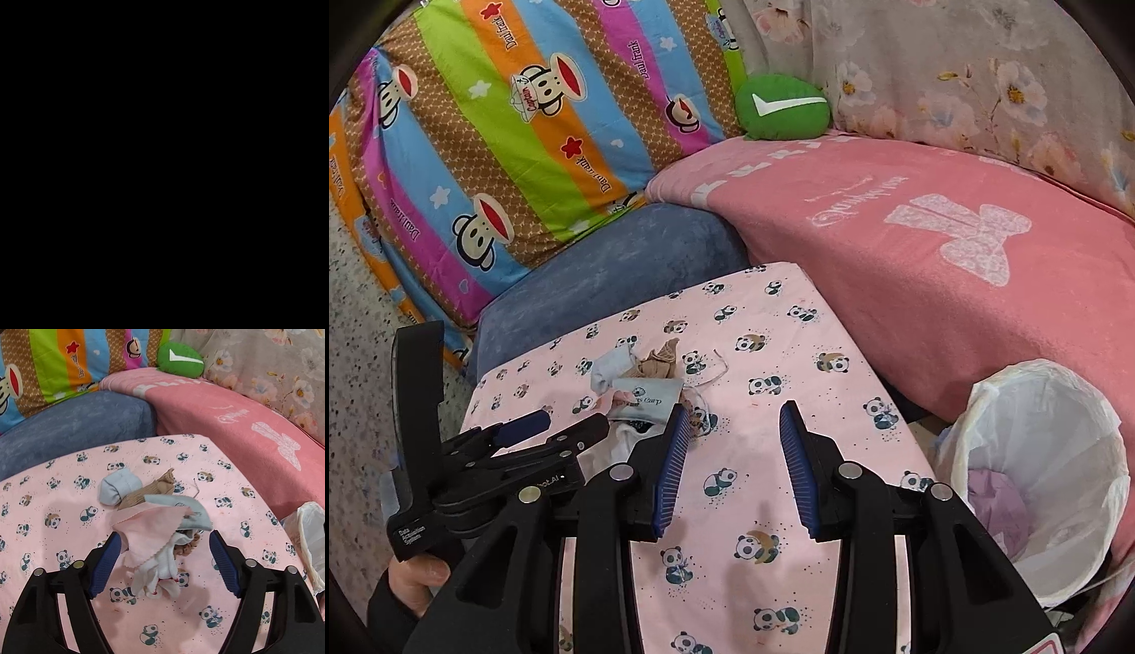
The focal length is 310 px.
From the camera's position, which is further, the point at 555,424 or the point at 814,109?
the point at 814,109

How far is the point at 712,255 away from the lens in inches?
28.39

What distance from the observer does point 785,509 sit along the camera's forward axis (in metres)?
0.22

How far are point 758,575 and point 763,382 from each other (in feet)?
0.62

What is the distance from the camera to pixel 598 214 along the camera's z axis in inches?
33.96

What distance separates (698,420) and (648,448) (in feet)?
0.71

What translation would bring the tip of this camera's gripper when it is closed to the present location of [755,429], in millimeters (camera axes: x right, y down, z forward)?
(20, 48, 155)

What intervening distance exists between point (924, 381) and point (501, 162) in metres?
1.05

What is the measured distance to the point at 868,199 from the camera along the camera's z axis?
0.47 meters

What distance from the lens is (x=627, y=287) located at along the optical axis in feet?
2.08

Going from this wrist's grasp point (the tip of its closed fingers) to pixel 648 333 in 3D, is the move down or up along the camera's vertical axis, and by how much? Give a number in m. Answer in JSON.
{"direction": "up", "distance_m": 0.044}

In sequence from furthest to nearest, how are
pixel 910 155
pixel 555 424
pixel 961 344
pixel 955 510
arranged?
1. pixel 910 155
2. pixel 555 424
3. pixel 961 344
4. pixel 955 510

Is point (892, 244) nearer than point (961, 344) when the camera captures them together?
No

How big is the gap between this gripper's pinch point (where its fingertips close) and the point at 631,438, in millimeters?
163

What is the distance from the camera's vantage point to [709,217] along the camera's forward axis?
0.70 meters

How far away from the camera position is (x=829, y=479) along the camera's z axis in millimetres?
79

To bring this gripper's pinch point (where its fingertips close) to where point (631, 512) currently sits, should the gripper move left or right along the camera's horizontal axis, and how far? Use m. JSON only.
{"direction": "left", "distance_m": 0.027}

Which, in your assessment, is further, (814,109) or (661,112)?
(814,109)

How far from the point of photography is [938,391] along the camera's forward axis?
14.64 inches

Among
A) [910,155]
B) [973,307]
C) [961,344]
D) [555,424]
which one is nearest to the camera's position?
[973,307]

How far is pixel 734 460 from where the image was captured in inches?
10.52

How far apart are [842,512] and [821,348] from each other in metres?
0.28

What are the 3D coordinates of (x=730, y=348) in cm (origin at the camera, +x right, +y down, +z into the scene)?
(-0.3, 1.1, 36.6)

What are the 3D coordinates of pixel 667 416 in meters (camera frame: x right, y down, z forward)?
(-0.055, 0.064, 0.251)

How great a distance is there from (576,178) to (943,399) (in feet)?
3.30

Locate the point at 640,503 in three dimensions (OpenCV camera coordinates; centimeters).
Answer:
(-2.5, 4.3, 7.2)

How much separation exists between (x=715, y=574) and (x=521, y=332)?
59.5 centimetres
